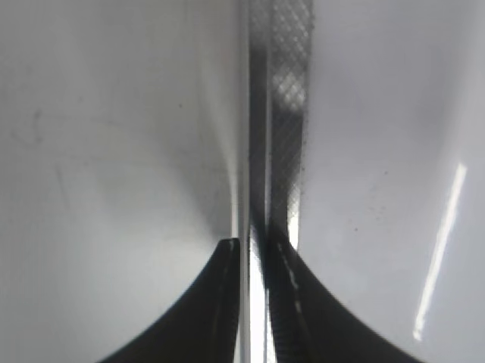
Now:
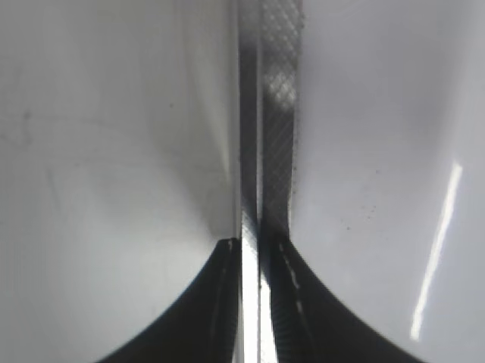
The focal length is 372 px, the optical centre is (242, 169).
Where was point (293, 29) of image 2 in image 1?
[303, 30]
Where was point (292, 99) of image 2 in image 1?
[301, 100]
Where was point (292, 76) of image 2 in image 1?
[301, 76]
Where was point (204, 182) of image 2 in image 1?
[209, 183]
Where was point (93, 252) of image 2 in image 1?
[97, 252]
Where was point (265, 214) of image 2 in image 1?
[273, 214]
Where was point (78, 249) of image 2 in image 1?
[81, 249]
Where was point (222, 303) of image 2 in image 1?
on the gripper
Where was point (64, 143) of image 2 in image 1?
[68, 143]
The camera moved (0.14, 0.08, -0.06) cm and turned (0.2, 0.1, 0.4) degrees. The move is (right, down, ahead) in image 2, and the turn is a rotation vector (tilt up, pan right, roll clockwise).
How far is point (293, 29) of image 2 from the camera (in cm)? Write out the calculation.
In image 1: (303, 30)
Lens distortion: small
Without the rotation = (303, 30) rotated by (-0.2, -0.1, -0.4) degrees = (301, 31)
Parallax in x = 301 - 293 = 8 px, too small to triangulate
Depth by eye ≈ 9.8 cm
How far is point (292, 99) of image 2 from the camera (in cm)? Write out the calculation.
In image 1: (301, 100)
Lens distortion: small
Without the rotation = (301, 100) rotated by (-0.2, -0.1, -0.4) degrees = (300, 101)
Parallax in x = 300 - 292 = 8 px, too small to triangulate
Depth by eye ≈ 10.5 cm
